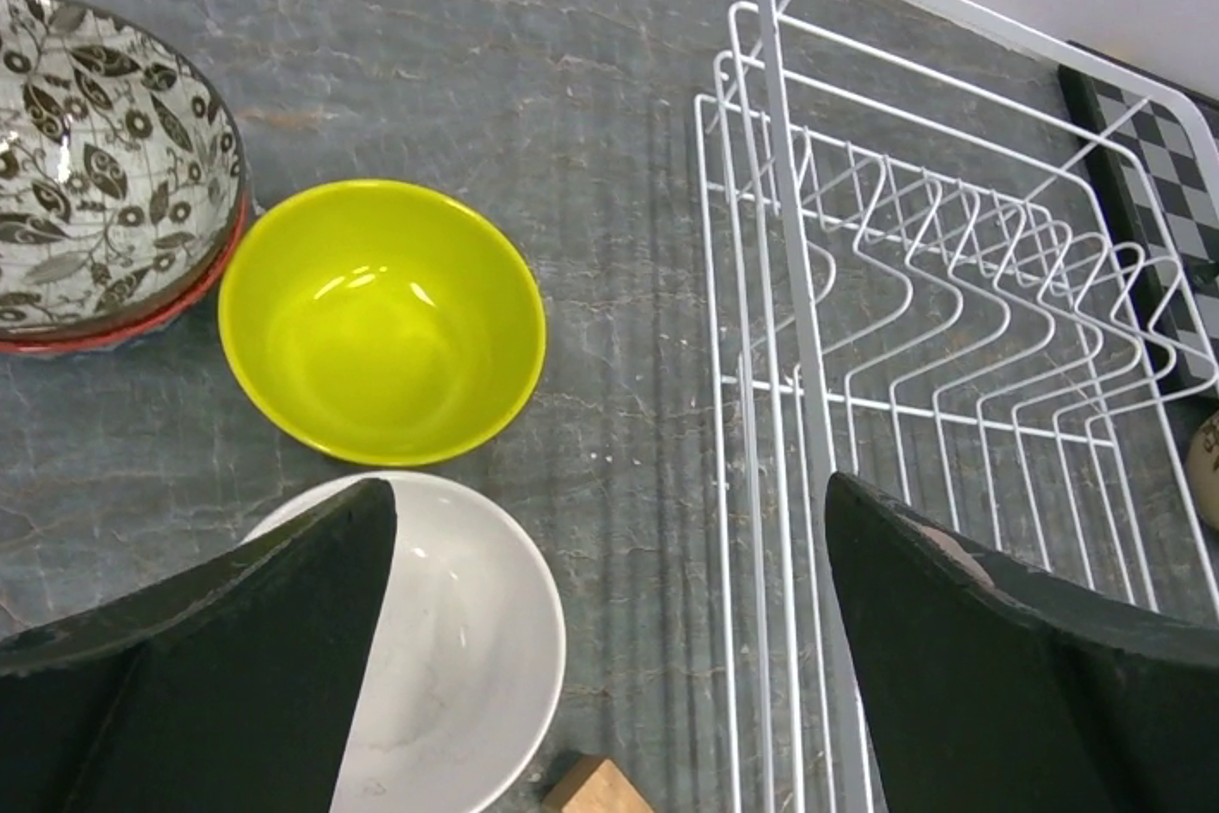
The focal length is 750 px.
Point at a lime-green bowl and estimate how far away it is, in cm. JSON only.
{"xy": [379, 293], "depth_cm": 30.7}
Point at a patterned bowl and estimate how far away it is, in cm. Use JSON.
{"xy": [61, 167], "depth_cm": 26.2}
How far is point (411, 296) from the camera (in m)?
0.312
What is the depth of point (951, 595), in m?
0.092
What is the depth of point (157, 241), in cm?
26.5
